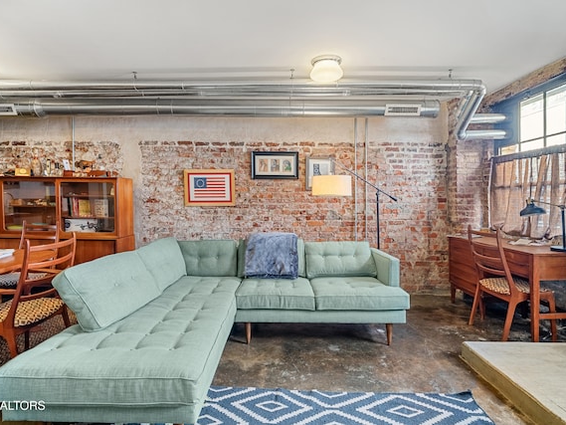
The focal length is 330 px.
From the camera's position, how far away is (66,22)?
2.36 metres

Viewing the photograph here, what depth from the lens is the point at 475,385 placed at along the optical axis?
221cm

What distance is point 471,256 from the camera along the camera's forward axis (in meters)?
3.61

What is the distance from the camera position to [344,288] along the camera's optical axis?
9.60 ft

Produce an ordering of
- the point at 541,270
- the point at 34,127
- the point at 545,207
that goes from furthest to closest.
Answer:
the point at 34,127
the point at 545,207
the point at 541,270

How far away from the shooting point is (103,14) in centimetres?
227

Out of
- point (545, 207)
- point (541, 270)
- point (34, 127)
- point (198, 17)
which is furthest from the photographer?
point (34, 127)

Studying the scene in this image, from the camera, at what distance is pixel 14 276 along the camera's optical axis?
3.26 m

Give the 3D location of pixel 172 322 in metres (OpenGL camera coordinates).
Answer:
(-0.71, -0.71, -2.09)

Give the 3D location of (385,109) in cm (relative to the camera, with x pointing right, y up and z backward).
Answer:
(117, 117, -377)

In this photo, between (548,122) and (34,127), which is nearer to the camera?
(548,122)

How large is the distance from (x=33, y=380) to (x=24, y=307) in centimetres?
108

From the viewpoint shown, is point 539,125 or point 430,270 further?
point 430,270

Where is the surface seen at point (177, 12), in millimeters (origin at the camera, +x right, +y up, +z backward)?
(-742, 1404, -2278)

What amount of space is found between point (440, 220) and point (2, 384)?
14.7 feet

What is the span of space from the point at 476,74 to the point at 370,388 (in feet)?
10.5

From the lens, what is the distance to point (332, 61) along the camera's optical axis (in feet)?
9.69

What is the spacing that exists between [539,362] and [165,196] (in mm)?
4030

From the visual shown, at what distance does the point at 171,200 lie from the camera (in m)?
4.25

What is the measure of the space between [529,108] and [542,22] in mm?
1517

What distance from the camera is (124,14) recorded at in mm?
2280

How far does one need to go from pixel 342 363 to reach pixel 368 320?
464mm
